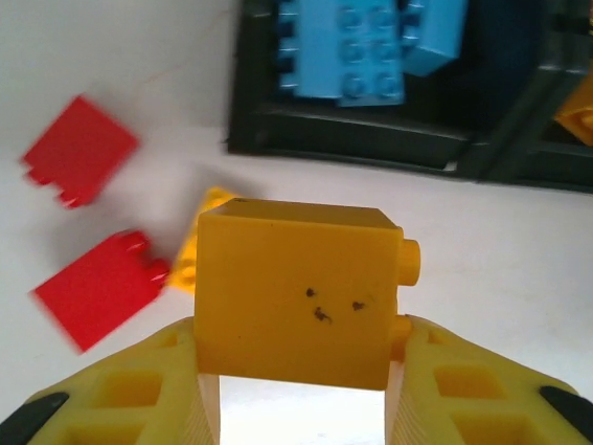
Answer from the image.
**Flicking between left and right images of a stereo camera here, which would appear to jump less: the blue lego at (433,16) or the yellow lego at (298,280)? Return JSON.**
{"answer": "the blue lego"}

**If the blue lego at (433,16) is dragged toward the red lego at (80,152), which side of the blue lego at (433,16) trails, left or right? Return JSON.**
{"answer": "right"}

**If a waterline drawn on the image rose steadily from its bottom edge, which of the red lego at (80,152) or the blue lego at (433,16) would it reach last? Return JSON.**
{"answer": "the blue lego"}

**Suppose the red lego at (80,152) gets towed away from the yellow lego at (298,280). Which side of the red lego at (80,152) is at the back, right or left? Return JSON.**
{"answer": "right"}

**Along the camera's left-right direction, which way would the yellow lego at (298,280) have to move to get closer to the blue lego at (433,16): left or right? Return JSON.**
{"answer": "right"}

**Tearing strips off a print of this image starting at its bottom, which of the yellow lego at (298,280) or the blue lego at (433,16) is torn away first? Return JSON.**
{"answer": "the yellow lego"}

